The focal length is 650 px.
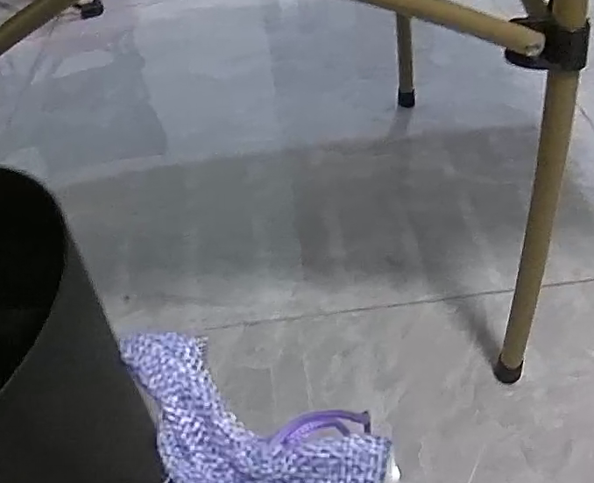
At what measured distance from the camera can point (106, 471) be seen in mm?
323

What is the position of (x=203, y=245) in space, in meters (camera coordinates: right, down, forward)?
(-0.098, 0.004, 0.684)

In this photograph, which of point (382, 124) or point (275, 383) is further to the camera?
point (382, 124)

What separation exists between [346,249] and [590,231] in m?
0.266

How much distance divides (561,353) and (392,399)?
163 millimetres

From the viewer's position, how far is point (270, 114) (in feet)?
2.783

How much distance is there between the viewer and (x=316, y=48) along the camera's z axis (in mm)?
968

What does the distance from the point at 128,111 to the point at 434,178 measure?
44.1 centimetres

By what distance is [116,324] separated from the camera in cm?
61.7

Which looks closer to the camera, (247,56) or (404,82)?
(404,82)

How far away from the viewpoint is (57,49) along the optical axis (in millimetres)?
1091

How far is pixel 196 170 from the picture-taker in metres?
0.779

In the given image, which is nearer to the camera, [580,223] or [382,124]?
[580,223]

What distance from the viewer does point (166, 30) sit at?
107.6 cm

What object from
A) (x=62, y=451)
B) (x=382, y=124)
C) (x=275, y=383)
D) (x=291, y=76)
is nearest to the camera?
(x=62, y=451)

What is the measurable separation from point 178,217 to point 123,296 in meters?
0.121

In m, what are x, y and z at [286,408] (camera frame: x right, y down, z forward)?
(-0.009, 0.140, 0.533)

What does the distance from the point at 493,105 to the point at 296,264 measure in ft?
1.229

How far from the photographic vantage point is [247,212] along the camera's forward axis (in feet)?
2.346

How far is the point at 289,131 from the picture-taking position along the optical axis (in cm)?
81.9

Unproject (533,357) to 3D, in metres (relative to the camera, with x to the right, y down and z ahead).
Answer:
(0.212, 0.099, 0.547)

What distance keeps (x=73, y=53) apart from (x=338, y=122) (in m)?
0.540

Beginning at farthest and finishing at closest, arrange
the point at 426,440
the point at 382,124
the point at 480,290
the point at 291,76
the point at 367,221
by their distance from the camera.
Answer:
the point at 291,76
the point at 382,124
the point at 367,221
the point at 480,290
the point at 426,440
